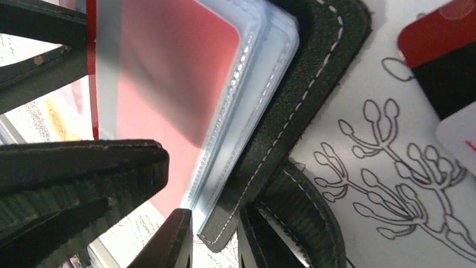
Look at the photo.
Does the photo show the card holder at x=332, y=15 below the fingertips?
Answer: no
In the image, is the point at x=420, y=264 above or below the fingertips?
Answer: below
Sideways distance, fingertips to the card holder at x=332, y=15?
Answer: 2.0 centimeters right
